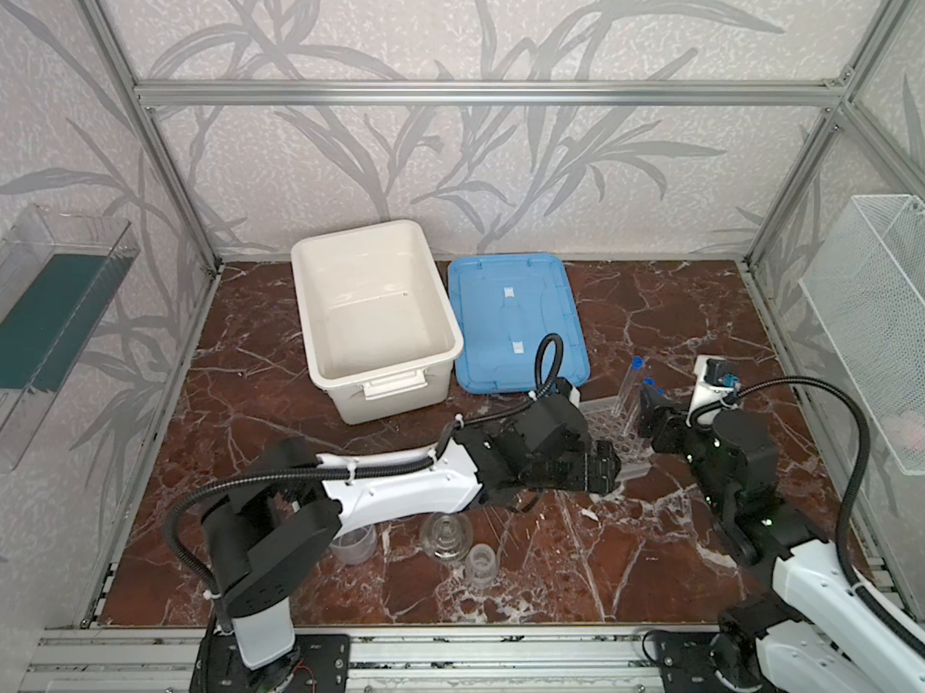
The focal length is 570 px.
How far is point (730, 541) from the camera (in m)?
0.613
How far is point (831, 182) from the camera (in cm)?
104.2
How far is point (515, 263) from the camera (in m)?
1.225
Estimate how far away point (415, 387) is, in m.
0.867
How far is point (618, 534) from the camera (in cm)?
87.0
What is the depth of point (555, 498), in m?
0.902
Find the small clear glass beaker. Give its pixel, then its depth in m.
(482, 573), 0.822 m
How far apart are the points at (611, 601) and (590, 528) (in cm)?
10.4
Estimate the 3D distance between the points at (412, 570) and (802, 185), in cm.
99.0
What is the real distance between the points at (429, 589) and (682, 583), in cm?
36.4
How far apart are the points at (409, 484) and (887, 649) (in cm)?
42.6
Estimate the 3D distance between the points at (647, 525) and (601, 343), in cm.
35.1
